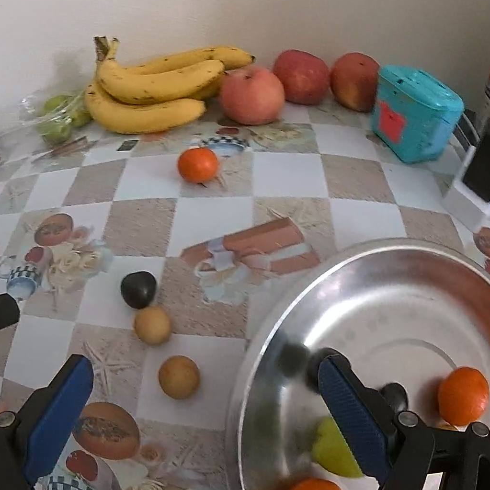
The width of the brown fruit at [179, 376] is 1.1 in.
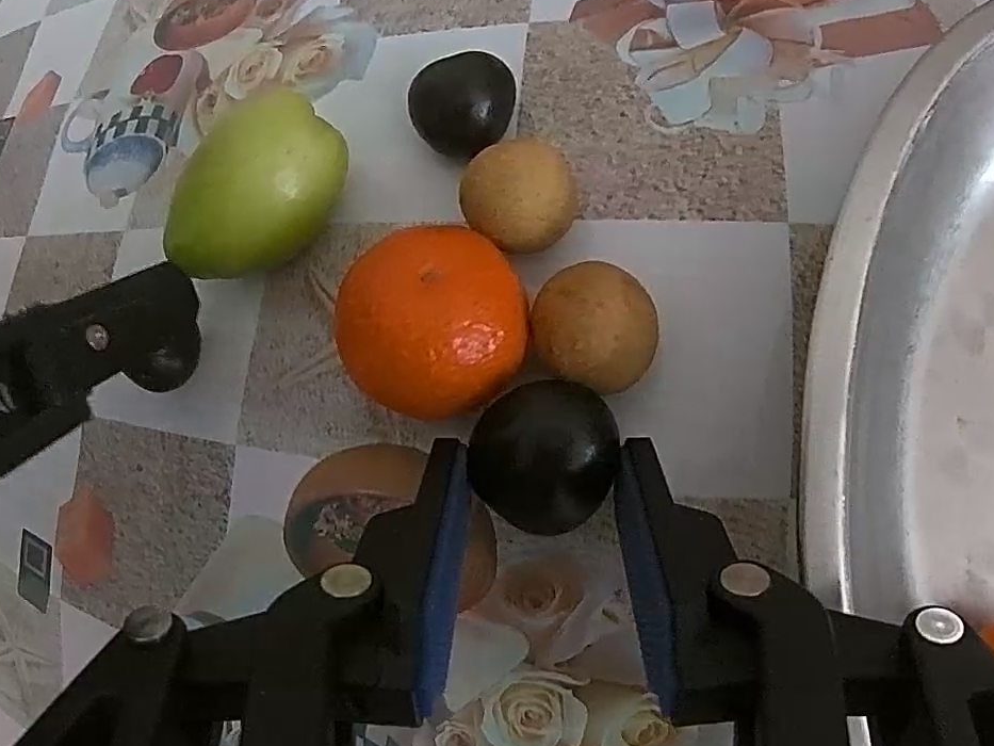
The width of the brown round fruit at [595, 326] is 1.0 in.
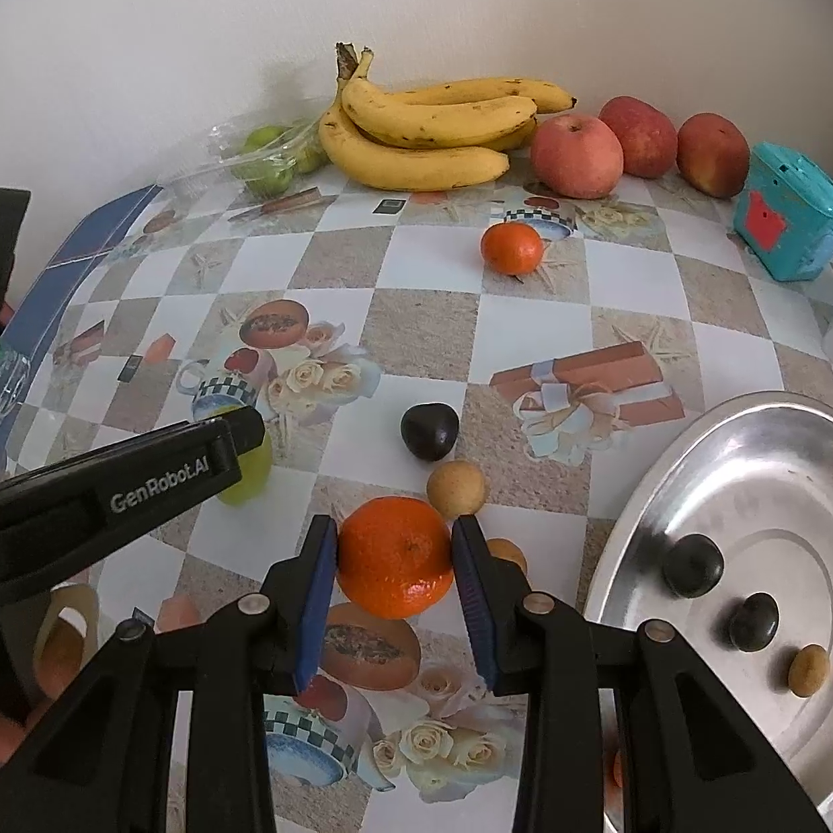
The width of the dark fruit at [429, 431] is 1.1 in.
